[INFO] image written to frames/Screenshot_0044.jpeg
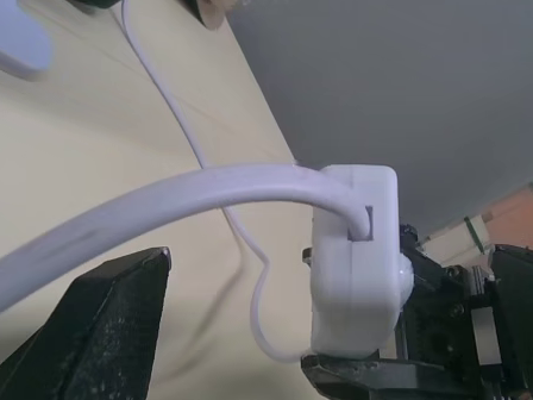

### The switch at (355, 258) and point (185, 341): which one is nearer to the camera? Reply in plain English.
Should be the switch at (355, 258).

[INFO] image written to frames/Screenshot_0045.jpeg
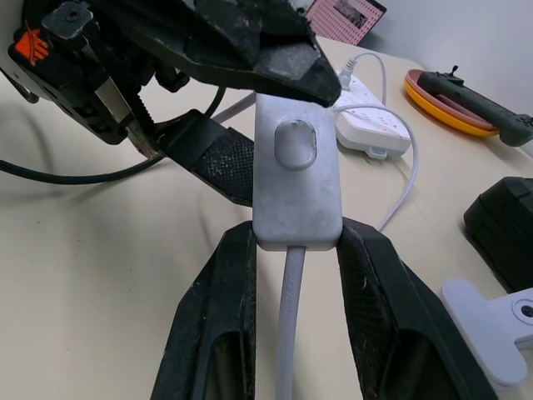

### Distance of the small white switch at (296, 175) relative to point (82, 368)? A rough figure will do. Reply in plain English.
Around 0.14 meters, point to point.

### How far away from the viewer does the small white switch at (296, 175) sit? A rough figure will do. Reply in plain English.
The camera is 0.10 meters from the small white switch at (296, 175).

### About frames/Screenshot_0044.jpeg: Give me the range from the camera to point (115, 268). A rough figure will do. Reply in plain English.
The camera is 0.08 meters from point (115, 268).

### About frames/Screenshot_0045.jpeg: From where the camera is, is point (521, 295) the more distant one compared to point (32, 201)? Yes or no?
Yes.

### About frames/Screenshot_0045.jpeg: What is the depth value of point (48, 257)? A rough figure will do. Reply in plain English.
Roughly 0.18 meters.

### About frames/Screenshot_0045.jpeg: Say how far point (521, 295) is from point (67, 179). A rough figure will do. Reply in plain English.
I get 0.33 meters.

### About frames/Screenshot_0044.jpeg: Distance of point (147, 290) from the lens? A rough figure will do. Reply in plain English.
Point (147, 290) sits about 0.09 meters away.

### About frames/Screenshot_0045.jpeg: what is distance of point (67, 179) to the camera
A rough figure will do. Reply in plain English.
Looks like 0.21 meters.

